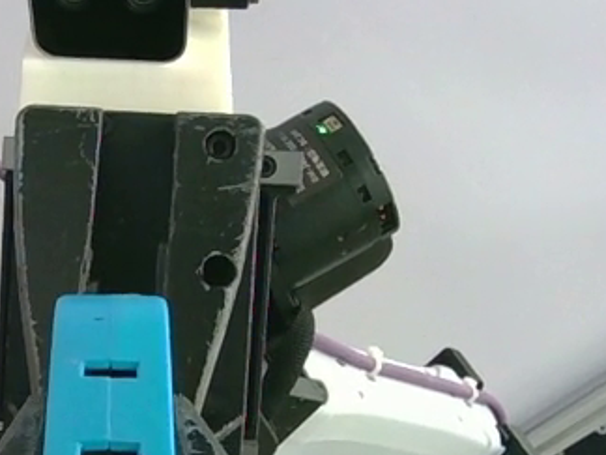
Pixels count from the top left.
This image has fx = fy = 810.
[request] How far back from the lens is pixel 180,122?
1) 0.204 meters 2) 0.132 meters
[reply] 1) 0.204 meters
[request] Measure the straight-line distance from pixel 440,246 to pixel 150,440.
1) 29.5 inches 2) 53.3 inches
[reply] 1) 29.5 inches
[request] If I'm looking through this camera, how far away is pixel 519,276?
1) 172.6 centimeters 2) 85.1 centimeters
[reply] 2) 85.1 centimeters
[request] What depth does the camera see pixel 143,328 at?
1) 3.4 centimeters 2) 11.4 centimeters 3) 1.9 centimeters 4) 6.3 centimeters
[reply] 2) 11.4 centimeters
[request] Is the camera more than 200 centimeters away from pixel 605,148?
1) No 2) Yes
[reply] 1) No
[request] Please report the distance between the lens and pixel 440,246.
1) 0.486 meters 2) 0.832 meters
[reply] 2) 0.832 meters
